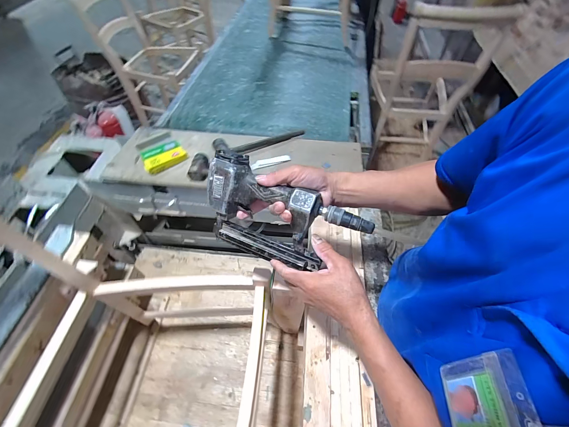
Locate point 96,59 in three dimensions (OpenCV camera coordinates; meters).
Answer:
(-1.557, -1.278, 2.172)

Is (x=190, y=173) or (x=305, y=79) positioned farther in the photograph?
(x=305, y=79)

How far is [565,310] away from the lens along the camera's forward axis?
0.546ft

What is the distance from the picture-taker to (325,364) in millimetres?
507

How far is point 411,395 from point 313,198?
27.5 cm

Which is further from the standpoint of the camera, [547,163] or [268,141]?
[268,141]

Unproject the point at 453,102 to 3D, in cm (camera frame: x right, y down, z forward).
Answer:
(91.5, -60.3, 142.0)

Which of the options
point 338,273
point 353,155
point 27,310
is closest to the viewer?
point 338,273

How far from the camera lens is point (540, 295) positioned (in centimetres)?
18.2

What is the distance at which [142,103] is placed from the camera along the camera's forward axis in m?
1.920

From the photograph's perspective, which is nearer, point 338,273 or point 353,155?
point 338,273

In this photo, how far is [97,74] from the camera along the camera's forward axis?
2.164 metres

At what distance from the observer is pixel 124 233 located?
3.461ft

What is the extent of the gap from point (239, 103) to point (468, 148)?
110.3 centimetres

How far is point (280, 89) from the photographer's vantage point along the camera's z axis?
4.317 ft

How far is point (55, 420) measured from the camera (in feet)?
2.093

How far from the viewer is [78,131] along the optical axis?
1.297m

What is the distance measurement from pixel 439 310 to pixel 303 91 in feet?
4.049

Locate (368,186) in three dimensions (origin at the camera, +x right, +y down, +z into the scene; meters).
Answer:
(0.140, -0.045, 0.435)

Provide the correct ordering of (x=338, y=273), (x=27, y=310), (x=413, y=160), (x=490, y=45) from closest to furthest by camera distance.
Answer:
1. (x=338, y=273)
2. (x=27, y=310)
3. (x=490, y=45)
4. (x=413, y=160)

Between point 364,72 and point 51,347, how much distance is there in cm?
168.3

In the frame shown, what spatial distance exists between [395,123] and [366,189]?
1.829 m

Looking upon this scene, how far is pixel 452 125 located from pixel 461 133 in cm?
11.2
